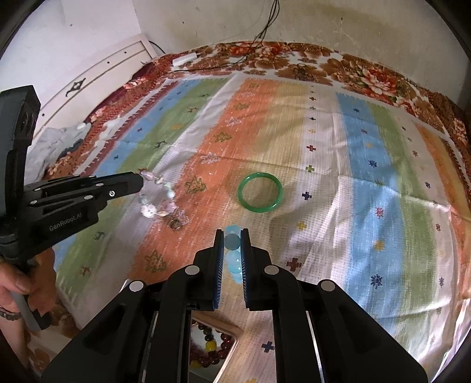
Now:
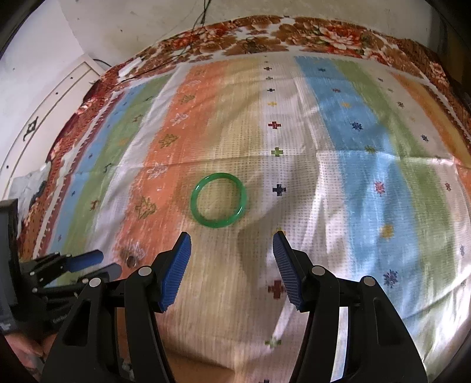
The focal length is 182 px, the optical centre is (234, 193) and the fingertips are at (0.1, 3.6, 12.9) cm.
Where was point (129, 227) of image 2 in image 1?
[176, 197]
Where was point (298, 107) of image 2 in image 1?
[331, 139]
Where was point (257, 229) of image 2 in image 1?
[286, 220]
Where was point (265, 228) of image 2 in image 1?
[292, 220]
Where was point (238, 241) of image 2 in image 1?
[270, 225]
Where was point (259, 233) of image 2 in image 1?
[287, 222]
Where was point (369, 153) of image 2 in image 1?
[377, 185]
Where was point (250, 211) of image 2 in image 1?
[283, 205]
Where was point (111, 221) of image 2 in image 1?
[159, 189]
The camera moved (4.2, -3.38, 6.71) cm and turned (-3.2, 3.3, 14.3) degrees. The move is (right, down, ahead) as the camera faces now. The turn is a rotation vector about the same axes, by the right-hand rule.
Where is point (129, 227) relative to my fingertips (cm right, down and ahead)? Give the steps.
Match in image 1: (176, 197)
Lens distortion: too large to triangulate
Depth by eye ≈ 23.6 cm
Right of the camera ≈ -15.8 cm
Down from the camera ≈ 5.2 cm
Offset = (right, down, depth) - fingertips = (-15.8, 5.2, 23.6) - (0.1, 3.6, 12.9) = (-15.9, 1.6, 10.7) cm
Would closing now pinch that exact spot? no
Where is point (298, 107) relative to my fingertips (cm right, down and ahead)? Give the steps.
Match in image 1: (331, 139)
Lens distortion: too large to triangulate
Depth by eye ≈ 28.0 cm
Right of the camera ≈ 11.3 cm
Down from the camera ≈ -15.0 cm
Offset = (right, down, depth) - fingertips = (11.3, -15.0, 28.0) - (0.1, 3.6, 12.9) = (11.2, -18.6, 15.1) cm
Would closing now pinch that exact spot? no
